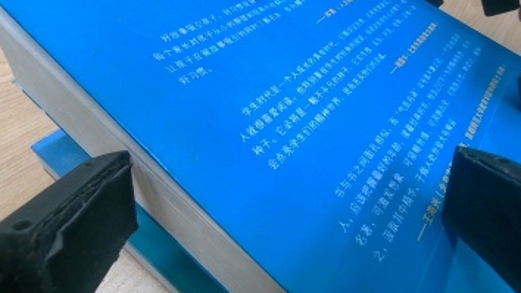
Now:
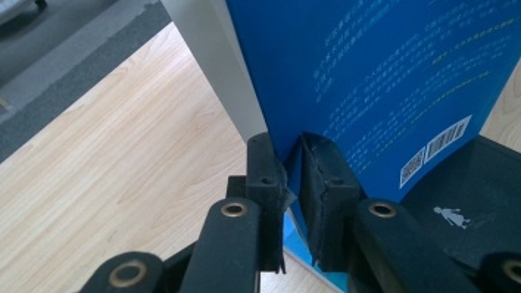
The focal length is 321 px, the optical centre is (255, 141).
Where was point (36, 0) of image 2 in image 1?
out of view
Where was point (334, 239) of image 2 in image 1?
on the gripper
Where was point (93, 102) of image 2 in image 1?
out of view
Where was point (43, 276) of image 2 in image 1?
out of view
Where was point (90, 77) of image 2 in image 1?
out of view
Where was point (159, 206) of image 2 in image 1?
out of view
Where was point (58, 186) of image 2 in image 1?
out of view
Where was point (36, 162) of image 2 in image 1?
out of view
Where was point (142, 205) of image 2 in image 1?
out of view
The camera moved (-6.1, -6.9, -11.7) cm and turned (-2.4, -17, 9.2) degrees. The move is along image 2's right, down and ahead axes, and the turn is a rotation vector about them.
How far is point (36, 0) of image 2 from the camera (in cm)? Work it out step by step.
In image 1: out of view, so can't triangulate
Depth: about 168.6 cm
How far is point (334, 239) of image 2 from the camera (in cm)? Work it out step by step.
In image 1: it moves with the camera, so can't triangulate
Depth: about 7.3 cm
